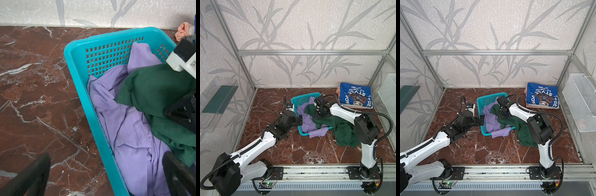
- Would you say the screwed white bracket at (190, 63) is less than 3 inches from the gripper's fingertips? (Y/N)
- N
